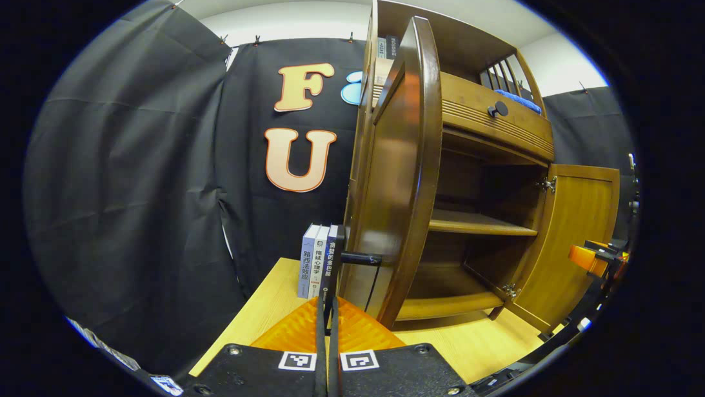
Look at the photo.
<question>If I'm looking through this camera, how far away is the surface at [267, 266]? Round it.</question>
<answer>About 0.85 metres.</answer>
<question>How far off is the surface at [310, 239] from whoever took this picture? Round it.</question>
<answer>About 0.54 metres.</answer>
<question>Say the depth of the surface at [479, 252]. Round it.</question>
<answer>About 0.65 metres.</answer>
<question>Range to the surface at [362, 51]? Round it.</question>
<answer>About 0.75 metres.</answer>
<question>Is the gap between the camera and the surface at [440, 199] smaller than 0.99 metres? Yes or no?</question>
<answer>Yes.</answer>
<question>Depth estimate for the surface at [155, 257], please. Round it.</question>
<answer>About 0.50 metres.</answer>
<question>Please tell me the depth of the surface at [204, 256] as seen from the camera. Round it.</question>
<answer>About 0.73 metres.</answer>
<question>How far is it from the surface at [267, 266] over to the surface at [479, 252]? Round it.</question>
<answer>About 0.91 metres.</answer>
